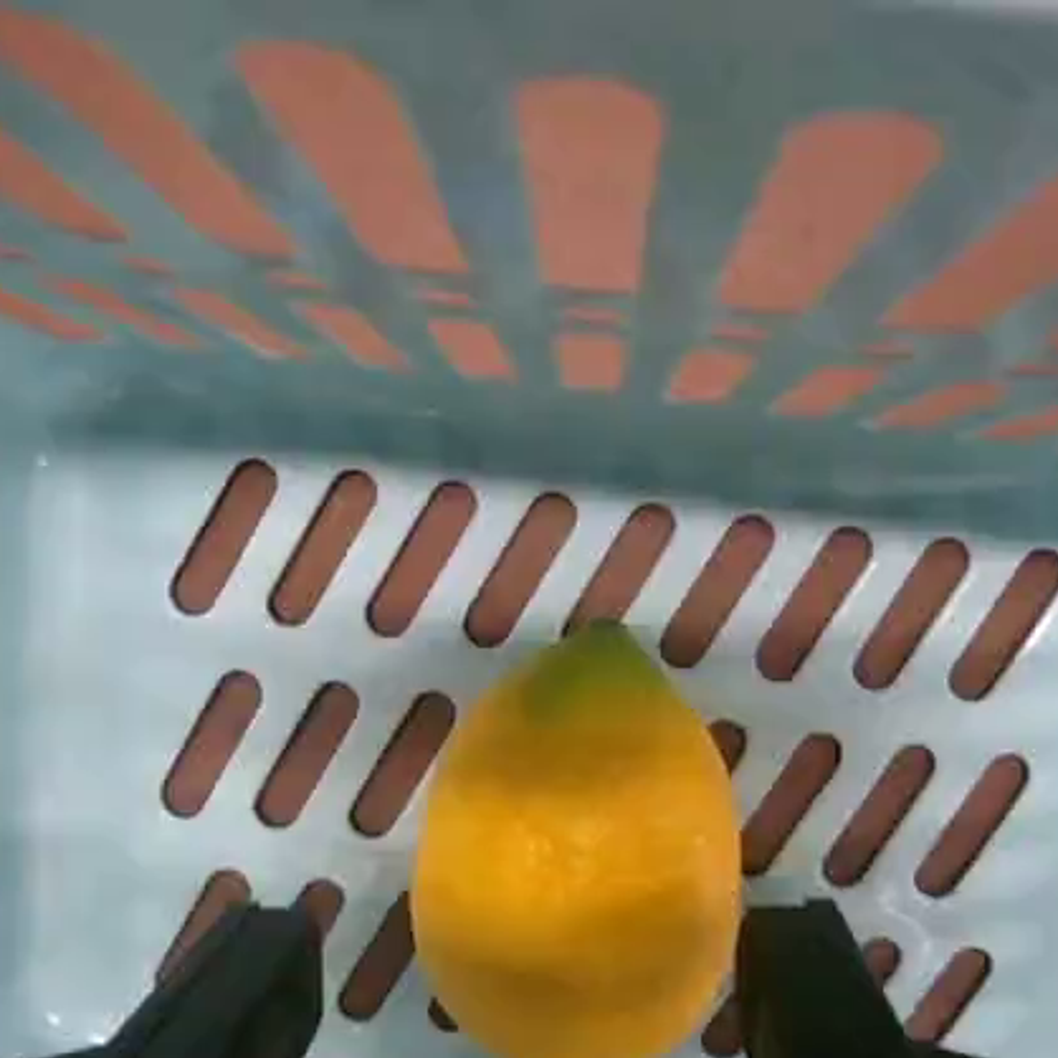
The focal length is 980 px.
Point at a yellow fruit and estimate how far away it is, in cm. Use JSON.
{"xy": [578, 861], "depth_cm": 16.7}
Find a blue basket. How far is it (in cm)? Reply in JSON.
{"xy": [591, 206], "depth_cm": 8.7}
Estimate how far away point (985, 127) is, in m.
0.064
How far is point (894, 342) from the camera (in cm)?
12.2
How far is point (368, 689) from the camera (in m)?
0.220
